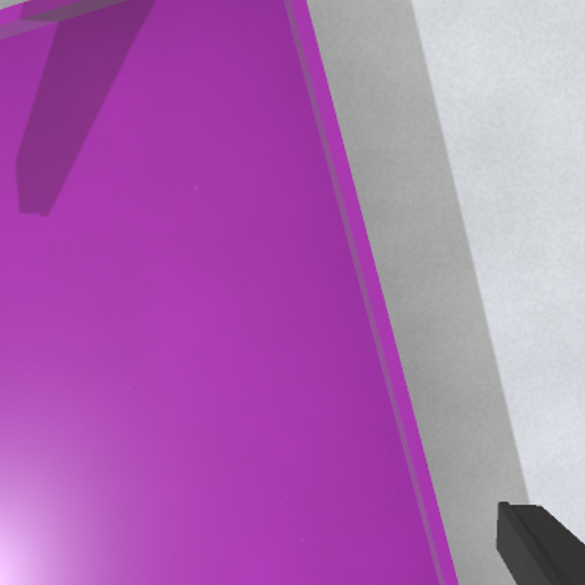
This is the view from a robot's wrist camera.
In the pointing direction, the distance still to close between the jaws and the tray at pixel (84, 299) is 42 mm.
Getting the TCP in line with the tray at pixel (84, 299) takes 19 mm left and 24 mm up.
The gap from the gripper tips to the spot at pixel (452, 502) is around 74 mm.
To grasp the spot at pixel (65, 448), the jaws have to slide left.
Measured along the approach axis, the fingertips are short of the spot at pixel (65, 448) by 42 mm.
